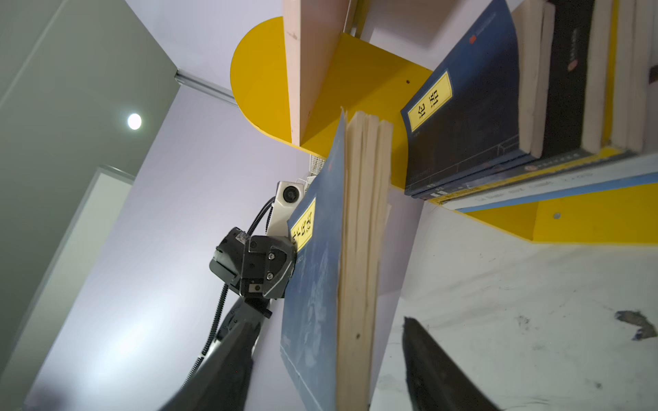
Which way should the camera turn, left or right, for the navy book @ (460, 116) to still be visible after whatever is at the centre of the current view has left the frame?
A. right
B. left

A

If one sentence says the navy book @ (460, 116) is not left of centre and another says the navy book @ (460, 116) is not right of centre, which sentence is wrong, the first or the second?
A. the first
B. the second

B

